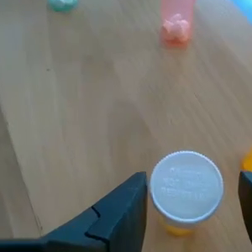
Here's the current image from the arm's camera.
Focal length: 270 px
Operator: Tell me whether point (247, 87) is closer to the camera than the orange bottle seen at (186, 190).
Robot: Nope
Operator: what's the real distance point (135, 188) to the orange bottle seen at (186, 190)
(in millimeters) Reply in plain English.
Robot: Straight-line distance, point (135, 188) to the orange bottle seen at (186, 190): 19 millimeters.
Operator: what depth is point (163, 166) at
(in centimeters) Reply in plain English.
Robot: Along the camera's viewing axis, point (163, 166) is 9.8 centimeters out.
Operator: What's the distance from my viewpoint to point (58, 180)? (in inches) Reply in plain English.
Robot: The distance between the lens and point (58, 180) is 6.6 inches.
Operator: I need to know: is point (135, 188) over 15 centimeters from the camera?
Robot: Nope
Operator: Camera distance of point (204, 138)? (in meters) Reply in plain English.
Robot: The distance between the lens and point (204, 138) is 0.167 meters.
